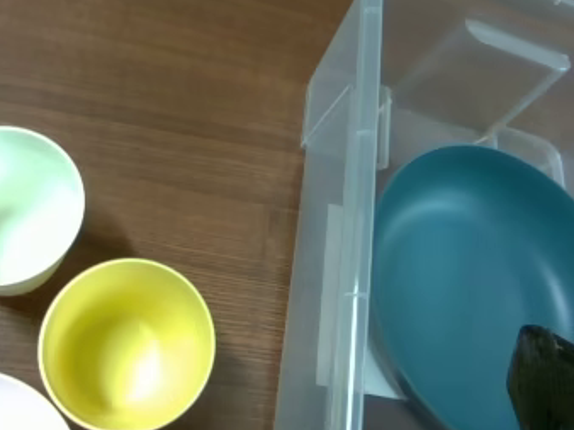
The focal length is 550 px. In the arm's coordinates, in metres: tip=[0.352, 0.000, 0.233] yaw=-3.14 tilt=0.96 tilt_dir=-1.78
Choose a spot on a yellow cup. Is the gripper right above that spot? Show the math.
Yellow cup: pixel (124, 354)
Where the gripper would land: (123, 407)
Gap right in the image ~ -0.001 m
Gap up in the image ~ 0.028 m
Image right, in the arm's axes = (cos(yaw), sin(yaw)) = (cos(-3.14), sin(-3.14)) = (-1.000, -0.002)
Image up, in the arm's axes = (-sin(yaw), cos(yaw)) = (0.002, -1.000)
Move = gap right * image right + gap up * image up = -0.001 * (-1.000, -0.002) + 0.028 * (0.002, -1.000) = (0.001, -0.028) m
New position = tip + move = (0.352, 0.000) + (0.001, -0.028) = (0.353, -0.028) m
Distance to move = sqrt(0.001**2 + (-0.028)**2) = 0.028 m
Lined up (within 0.02 m)? 0.028 >= 0.02, so no
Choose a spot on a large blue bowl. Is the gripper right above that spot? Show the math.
Large blue bowl: pixel (495, 264)
Where the gripper would land: (123, 407)
Gap right in the image ~ 0.250 m
Gap up in the image ~ 0.099 m
Image right, in the arm's axes = (cos(yaw), sin(yaw)) = (cos(-3.14), sin(-3.14)) = (-1.000, -0.002)
Image up, in the arm's axes = (-sin(yaw), cos(yaw)) = (0.002, -1.000)
Move = gap right * image right + gap up * image up = 0.250 * (-1.000, -0.002) + 0.099 * (0.002, -1.000) = (-0.250, -0.100) m
New position = tip + move = (0.352, 0.000) + (-0.250, -0.100) = (0.102, -0.100) m
Distance to move = sqrt((-0.250)**2 + (-0.100)**2) = 0.269 m
Lined up (within 0.02 m)? 0.269 >= 0.02, so no
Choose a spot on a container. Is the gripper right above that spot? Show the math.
Container: pixel (472, 60)
Where the gripper would land: (123, 407)
Gap right in the image ~ 0.220 m
Gap up in the image ~ 0.234 m
Image right, in the arm's axes = (cos(yaw), sin(yaw)) = (cos(-3.14), sin(-3.14)) = (-1.000, -0.002)
Image up, in the arm's axes = (-sin(yaw), cos(yaw)) = (0.002, -1.000)
Move = gap right * image right + gap up * image up = 0.220 * (-1.000, -0.002) + 0.234 * (0.002, -1.000) = (-0.220, -0.234) m
New position = tip + move = (0.352, 0.000) + (-0.220, -0.234) = (0.132, -0.234) m
Distance to move = sqrt((-0.220)**2 + (-0.234)**2) = 0.321 m
Lined up (within 0.02 m)? 0.321 >= 0.02, so no
